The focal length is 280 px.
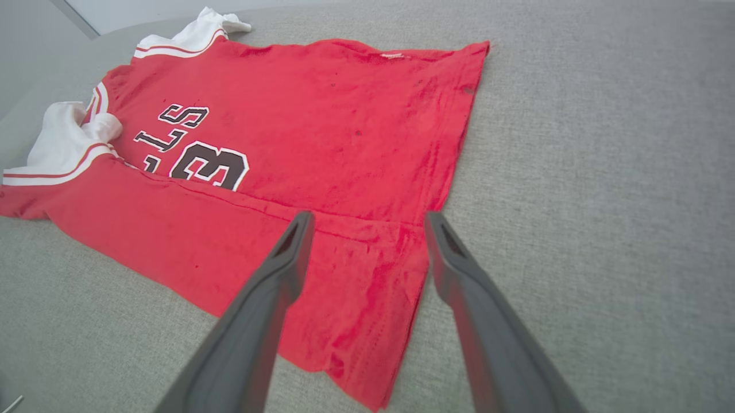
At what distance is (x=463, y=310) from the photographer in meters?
0.074

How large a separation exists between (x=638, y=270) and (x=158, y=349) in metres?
0.283

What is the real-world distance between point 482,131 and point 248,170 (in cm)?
17.3

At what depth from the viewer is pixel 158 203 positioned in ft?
0.716

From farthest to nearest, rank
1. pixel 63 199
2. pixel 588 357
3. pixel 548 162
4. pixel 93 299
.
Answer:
pixel 63 199 > pixel 93 299 > pixel 548 162 > pixel 588 357

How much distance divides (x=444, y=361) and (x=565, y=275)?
7.7 cm

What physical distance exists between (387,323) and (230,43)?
0.328 meters

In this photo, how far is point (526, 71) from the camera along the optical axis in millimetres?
213

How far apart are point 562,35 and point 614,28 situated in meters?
0.044

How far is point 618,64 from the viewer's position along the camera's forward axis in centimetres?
20.2

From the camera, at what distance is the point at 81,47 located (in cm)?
52.0

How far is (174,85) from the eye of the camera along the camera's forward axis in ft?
1.014

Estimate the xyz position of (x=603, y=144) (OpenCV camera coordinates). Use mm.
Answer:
(150, -37, 173)

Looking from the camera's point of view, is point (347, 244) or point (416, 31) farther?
point (416, 31)

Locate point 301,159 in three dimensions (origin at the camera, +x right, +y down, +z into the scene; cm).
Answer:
(-4.8, -3.3, 21.1)

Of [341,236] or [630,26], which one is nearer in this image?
[341,236]

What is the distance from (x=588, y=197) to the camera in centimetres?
15.9

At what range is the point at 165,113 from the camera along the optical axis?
0.284 metres

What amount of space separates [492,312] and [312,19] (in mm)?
373

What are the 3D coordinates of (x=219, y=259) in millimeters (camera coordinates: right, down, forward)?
(-99, 38, 188)

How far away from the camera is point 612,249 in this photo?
0.145 meters

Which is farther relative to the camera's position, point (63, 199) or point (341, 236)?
point (63, 199)

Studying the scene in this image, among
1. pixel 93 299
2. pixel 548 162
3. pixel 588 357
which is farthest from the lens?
pixel 93 299
